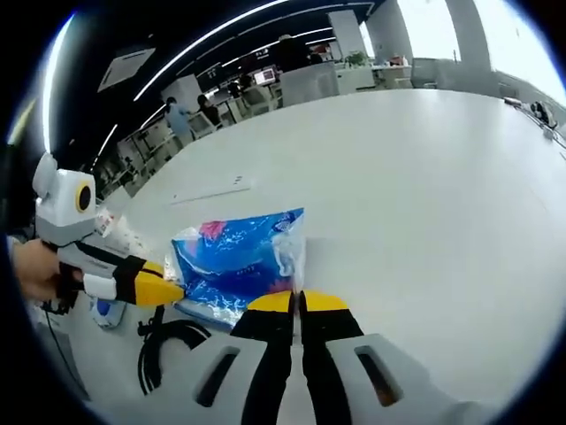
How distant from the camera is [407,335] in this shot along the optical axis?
8.5 centimetres

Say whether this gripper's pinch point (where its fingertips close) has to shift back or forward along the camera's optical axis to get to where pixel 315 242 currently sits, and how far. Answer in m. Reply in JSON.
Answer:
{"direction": "forward", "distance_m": 0.045}

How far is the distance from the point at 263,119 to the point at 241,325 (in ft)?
2.43

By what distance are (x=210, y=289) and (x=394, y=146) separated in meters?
0.31

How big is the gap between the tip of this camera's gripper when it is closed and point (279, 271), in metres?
0.03

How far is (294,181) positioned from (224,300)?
18.1 cm

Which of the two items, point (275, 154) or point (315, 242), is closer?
point (315, 242)

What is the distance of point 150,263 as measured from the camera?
0.14m

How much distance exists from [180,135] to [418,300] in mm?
3961

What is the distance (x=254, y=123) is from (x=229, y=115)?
2.94 m

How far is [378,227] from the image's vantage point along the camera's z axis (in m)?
0.16

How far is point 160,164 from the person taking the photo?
3.93m

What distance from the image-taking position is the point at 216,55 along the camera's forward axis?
3.56 m

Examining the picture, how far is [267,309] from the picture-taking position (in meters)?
0.08

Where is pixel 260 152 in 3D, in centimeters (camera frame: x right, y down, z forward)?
(-7.2, -11.8, 39.5)

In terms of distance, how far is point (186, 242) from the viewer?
0.16 metres

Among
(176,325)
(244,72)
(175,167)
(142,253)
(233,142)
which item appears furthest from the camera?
(244,72)

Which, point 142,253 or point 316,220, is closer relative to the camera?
point 316,220

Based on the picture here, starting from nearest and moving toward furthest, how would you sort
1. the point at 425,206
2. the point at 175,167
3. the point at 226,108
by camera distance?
the point at 425,206, the point at 175,167, the point at 226,108

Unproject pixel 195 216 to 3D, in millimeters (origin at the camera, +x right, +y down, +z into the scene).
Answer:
(-161, 17, 281)

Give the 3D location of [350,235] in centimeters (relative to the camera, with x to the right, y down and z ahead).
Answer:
(5.3, 2.6, 16.5)

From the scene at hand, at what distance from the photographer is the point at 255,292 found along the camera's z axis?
4.91 inches

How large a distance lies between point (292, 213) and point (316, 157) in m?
0.17

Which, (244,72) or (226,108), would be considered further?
(226,108)

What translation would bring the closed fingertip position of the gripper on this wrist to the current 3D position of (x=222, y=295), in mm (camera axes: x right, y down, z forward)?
(-68, 16, 2)

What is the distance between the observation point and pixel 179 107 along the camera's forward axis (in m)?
2.66

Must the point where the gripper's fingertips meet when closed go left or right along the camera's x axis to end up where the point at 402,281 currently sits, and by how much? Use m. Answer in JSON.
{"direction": "right", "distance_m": 0.072}
